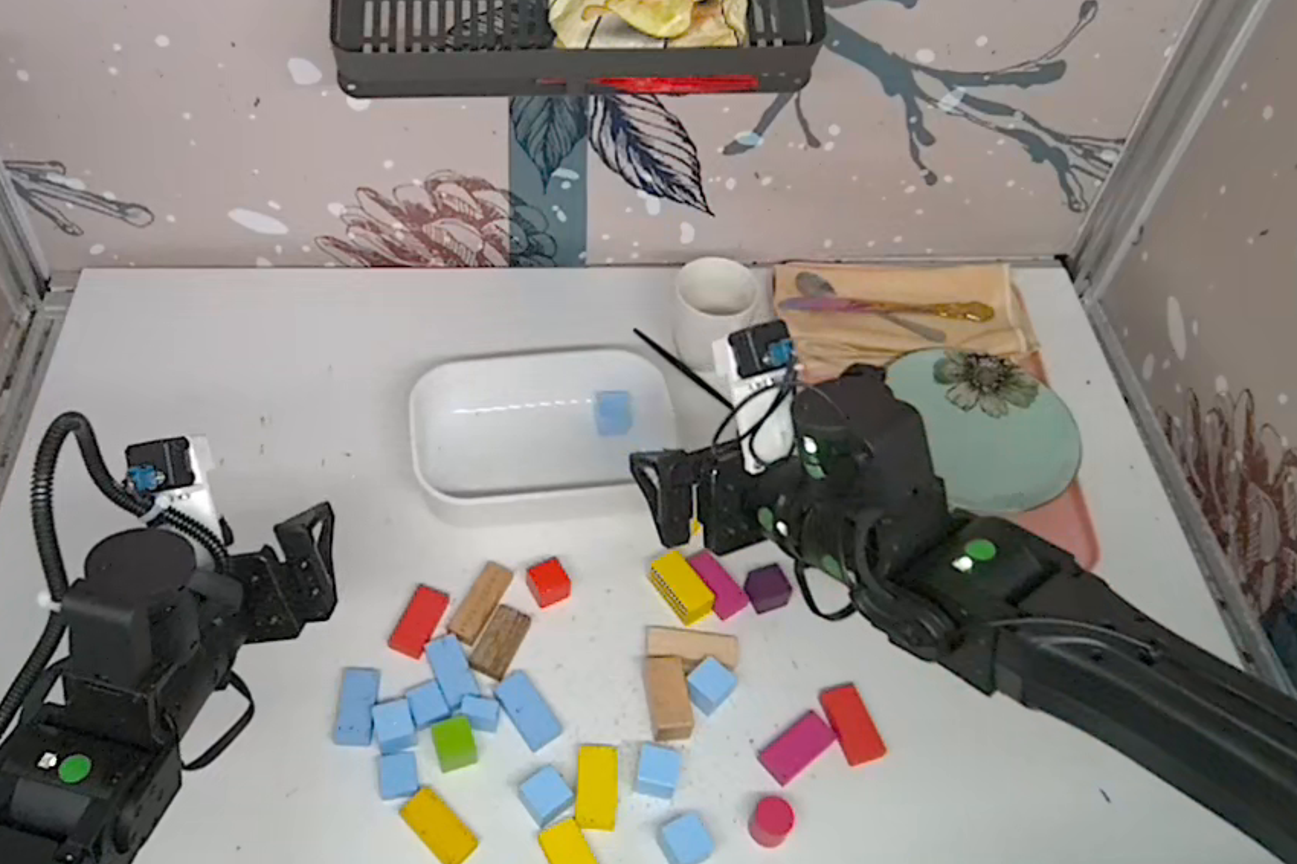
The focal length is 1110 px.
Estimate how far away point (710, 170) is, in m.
1.182
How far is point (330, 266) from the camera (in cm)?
126.0
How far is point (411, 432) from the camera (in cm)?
101.5
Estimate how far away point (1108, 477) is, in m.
1.041
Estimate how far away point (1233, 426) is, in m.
1.038
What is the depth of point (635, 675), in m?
0.927
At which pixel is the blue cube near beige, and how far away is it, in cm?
(708, 686), 89.7 cm
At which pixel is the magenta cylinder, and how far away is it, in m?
(771, 823), 0.830 m
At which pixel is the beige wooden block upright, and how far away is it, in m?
(666, 675), 0.905 m
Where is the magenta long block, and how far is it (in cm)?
(789, 754), 88.1 cm
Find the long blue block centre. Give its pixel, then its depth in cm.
(534, 722), 90.2 cm
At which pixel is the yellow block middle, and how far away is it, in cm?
(601, 771), 87.1 cm
